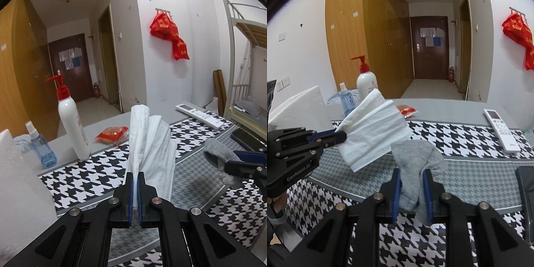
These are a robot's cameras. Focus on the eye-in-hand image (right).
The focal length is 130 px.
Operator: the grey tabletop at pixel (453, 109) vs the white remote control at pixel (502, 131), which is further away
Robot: The grey tabletop is further away.
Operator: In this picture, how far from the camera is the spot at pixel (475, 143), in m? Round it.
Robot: It's about 0.25 m away.
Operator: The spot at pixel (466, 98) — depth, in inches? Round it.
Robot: The spot at pixel (466, 98) sits about 73 in away.
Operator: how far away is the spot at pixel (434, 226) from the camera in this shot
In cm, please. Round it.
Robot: Approximately 14 cm.
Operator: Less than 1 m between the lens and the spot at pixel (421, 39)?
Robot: No
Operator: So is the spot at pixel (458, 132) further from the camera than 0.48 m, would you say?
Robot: No
